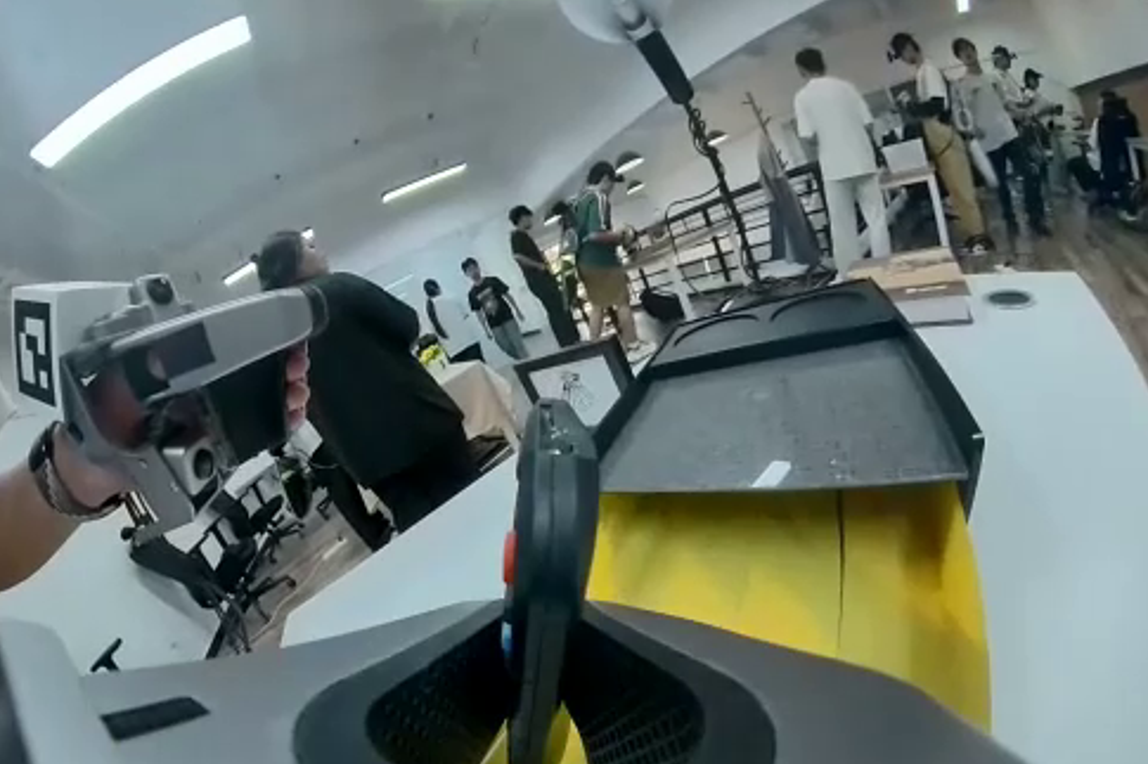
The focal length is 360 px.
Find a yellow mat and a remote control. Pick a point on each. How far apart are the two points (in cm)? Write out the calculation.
Yellow mat: pixel (801, 573), depth ≈ 15.1 cm
Remote control: pixel (547, 533), depth ≈ 6.9 cm
Difference across the image ≈ 14.2 cm
Depth difference = 15.1 − 6.9 = 8.2 cm
Total distance = √(difference across the image² + depth difference²) = √(14.2² + 8.2²) = 16.4 cm
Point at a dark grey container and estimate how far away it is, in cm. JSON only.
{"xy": [789, 417], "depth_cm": 17.3}
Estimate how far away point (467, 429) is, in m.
1.855
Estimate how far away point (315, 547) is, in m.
2.943
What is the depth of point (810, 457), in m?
0.141
